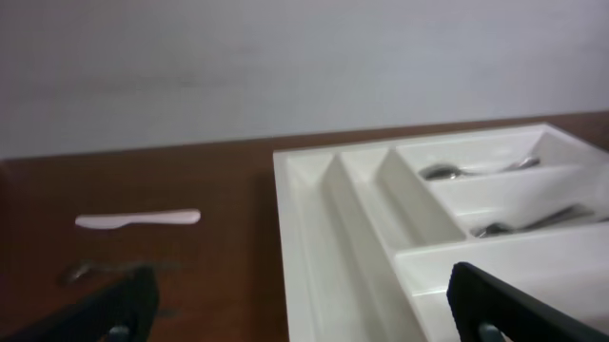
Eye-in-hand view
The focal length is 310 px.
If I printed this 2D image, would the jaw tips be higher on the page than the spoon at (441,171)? no
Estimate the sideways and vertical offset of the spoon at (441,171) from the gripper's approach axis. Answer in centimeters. right 20 centimeters, down 13 centimeters
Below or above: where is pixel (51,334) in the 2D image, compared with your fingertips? below
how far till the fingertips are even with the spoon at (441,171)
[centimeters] about 34 centimeters
